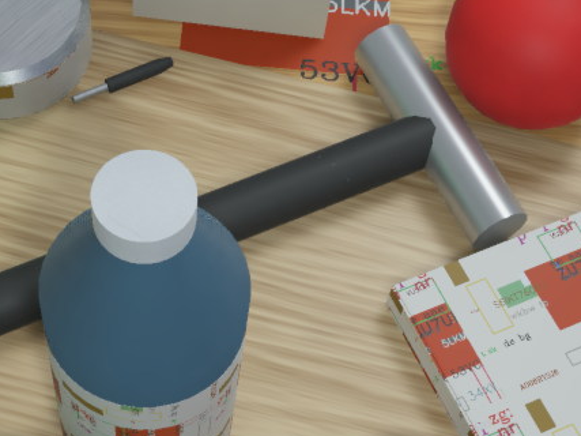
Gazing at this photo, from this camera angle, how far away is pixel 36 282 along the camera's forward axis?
20.62 inches

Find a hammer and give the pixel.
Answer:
(237, 205)

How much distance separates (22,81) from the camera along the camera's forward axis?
56.5 centimetres

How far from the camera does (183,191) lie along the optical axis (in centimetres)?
36.2

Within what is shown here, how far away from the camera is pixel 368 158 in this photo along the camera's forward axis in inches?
22.41

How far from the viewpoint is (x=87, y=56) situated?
1.964ft

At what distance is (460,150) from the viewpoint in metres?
0.574

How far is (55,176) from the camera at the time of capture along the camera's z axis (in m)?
0.578

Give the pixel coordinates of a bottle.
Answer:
(144, 334)
